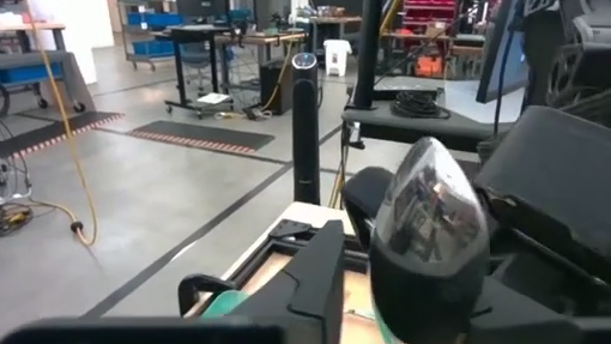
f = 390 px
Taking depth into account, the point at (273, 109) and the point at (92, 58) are 2.7 m apart.
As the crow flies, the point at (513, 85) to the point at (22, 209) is 2.8 m.
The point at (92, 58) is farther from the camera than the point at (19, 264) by 3.3 m.
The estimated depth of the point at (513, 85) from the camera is 0.8 m.
